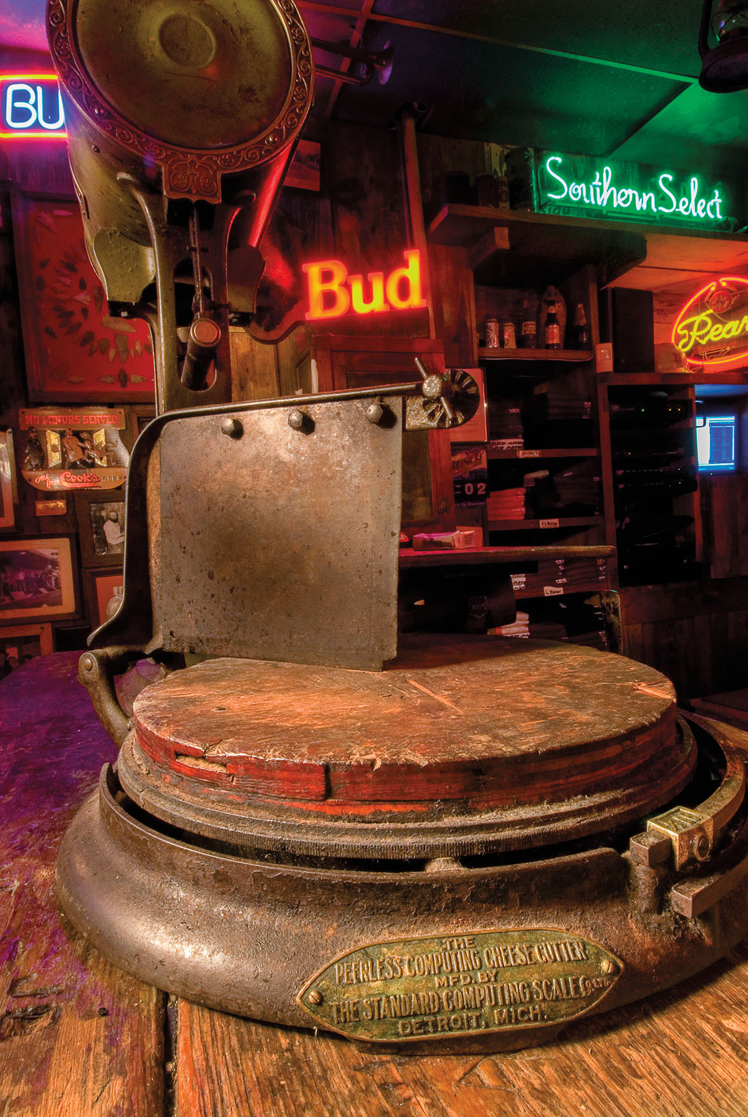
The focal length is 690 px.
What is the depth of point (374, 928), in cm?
72.3
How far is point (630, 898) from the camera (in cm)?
73.9
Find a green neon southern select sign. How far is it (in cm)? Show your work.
Pixel: (632, 192)
Endpoints: (538, 179), (732, 208)
Size in the image = sqrt((732 - 538)^2 + (208 - 179)^2) = 196 px
Real size ≈ 73.6 cm
Depth = focal length * real size / size in the image = 690 * 73.6 / 196 = 259.1 cm
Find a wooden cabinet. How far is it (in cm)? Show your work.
Pixel: (533, 392)
Endpoints: (513, 211), (553, 597)
Size in the image = sqrt((553 - 513)^2 + (597 - 211)^2) = 388 px
Real size ≈ 134.0 cm
Depth = focal length * real size / size in the image = 690 * 134.0 / 388 = 238.3 cm
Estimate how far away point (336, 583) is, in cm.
94.3
